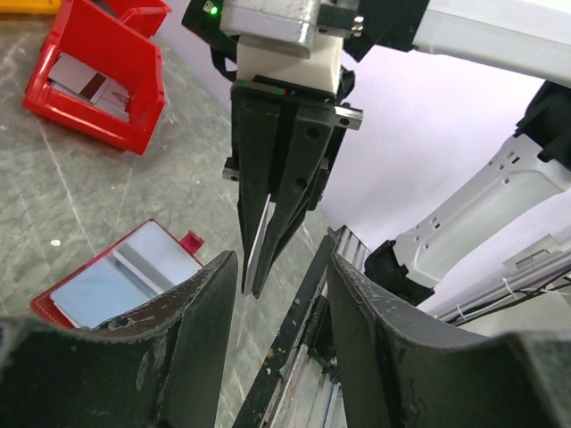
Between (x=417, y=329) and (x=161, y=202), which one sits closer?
(x=417, y=329)

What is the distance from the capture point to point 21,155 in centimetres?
32.2

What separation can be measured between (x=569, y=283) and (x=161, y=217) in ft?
2.404

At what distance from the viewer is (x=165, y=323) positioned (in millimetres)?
75

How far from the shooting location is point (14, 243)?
272mm

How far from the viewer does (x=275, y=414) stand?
35.2cm

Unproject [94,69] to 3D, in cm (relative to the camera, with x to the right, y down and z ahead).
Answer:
(-25.8, -19.9, 46.7)

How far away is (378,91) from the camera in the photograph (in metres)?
0.651

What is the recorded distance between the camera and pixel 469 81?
0.599m

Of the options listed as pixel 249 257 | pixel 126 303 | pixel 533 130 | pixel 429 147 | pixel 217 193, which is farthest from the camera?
pixel 429 147

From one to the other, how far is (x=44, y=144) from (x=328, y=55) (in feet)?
1.027

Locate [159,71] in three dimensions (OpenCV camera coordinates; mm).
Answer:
(-159, -183, 439)

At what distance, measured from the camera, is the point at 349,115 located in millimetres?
203

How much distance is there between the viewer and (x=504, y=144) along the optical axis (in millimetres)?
369

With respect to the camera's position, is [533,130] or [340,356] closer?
[340,356]

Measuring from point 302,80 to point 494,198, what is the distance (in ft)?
0.897

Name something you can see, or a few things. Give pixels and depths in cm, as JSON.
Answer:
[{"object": "holder", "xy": [120, 283], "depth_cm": 30.5}]

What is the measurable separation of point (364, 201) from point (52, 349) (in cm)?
73.7
